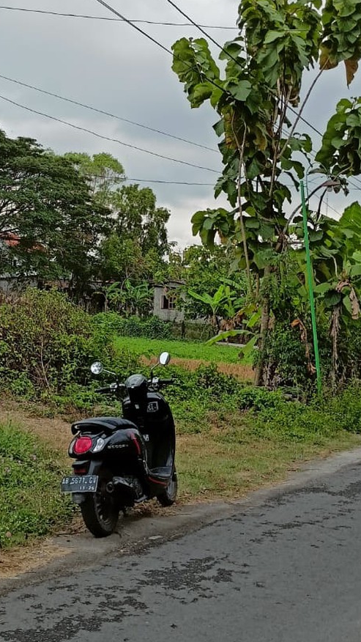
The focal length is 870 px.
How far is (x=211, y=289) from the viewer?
111ft

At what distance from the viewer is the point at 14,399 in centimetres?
1193

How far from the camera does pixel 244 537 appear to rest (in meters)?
6.62

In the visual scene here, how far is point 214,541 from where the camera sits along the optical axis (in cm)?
648

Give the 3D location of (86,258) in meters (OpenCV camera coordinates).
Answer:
(-4.14, -2.77, 38.36)

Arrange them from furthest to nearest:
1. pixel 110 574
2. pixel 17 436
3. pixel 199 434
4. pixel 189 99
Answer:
1. pixel 189 99
2. pixel 199 434
3. pixel 17 436
4. pixel 110 574

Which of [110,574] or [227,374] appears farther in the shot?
[227,374]

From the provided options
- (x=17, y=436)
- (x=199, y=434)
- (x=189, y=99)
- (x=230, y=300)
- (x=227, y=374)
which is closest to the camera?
(x=17, y=436)

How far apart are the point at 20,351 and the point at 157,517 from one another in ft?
20.5

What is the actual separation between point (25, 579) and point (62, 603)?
48 centimetres

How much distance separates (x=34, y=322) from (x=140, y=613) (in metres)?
8.78

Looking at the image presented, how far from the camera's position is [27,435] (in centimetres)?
920

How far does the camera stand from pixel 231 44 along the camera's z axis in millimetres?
12908

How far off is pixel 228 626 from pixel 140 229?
40676 millimetres

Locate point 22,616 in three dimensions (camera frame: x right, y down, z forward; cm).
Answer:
(-83, 153, 470)

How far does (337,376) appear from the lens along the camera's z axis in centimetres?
1464

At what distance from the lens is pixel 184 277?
39.3 metres

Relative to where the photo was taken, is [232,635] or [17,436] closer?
[232,635]

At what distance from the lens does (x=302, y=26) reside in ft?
42.9

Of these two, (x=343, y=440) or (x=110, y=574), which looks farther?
(x=343, y=440)

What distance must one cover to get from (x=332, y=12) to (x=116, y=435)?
357 inches

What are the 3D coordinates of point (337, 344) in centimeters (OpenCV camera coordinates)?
(254, 36, 1448)

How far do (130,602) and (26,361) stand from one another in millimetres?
8159
